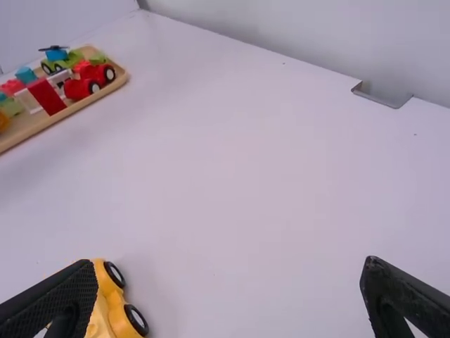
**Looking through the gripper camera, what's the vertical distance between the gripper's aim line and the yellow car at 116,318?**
Nudge it 107 mm down.

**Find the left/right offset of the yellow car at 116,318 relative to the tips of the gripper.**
Probably 79 mm to the left.

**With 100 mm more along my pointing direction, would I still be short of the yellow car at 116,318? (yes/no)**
No

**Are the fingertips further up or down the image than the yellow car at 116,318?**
In the image, the fingertips appear further up.

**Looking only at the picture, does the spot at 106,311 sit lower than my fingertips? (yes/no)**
Yes.

